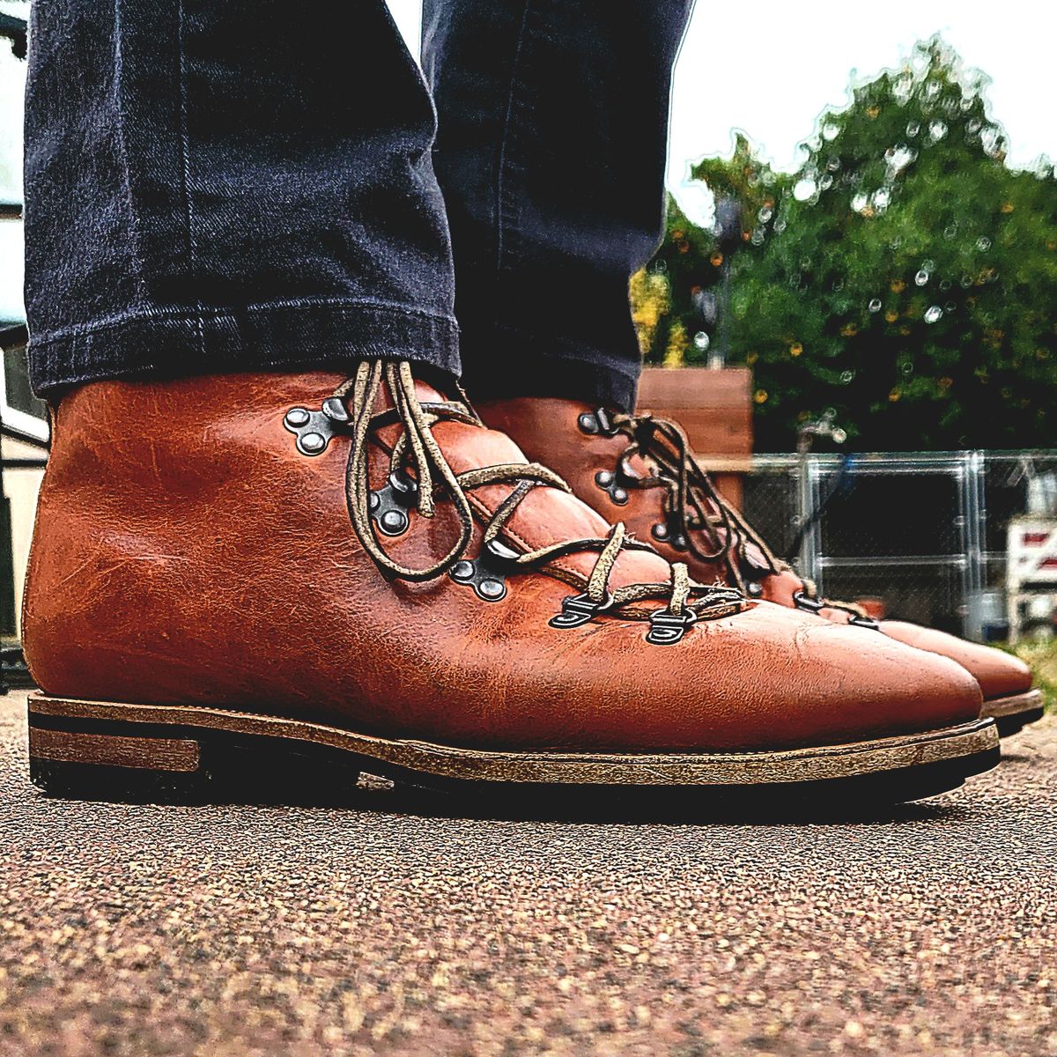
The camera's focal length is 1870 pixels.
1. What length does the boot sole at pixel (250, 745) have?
300 millimeters.
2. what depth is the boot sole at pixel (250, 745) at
598 millimeters from the camera.
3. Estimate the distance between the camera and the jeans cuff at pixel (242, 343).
Close to 597 millimeters.
